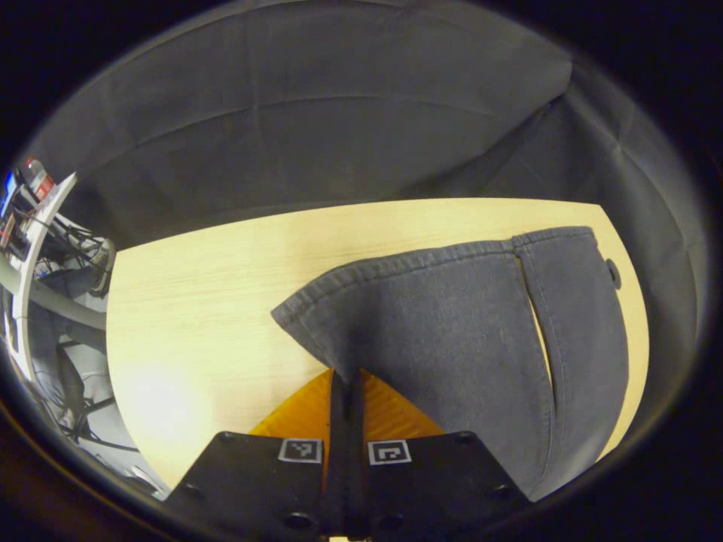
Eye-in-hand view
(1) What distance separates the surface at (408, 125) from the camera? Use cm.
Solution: That's 53.1 cm.
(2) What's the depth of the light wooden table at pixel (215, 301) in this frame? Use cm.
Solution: 16.0 cm from the camera.
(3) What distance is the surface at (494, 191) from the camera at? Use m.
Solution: It's roughly 0.871 m from the lens.
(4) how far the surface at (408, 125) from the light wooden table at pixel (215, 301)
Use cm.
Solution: It comes to 65.4 cm.
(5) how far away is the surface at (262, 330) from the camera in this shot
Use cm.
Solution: I'd estimate 15.4 cm.
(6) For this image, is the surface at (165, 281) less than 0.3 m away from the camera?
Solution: yep
